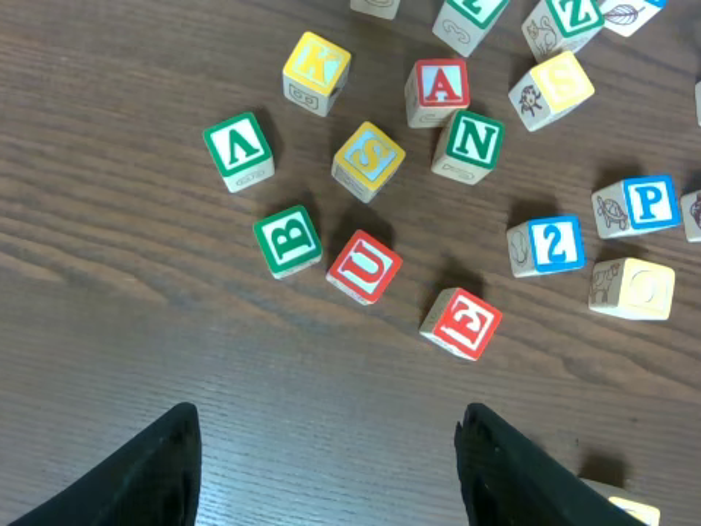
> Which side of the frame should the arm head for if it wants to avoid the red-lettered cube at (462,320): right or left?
left
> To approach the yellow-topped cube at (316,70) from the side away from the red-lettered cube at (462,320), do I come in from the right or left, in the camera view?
left
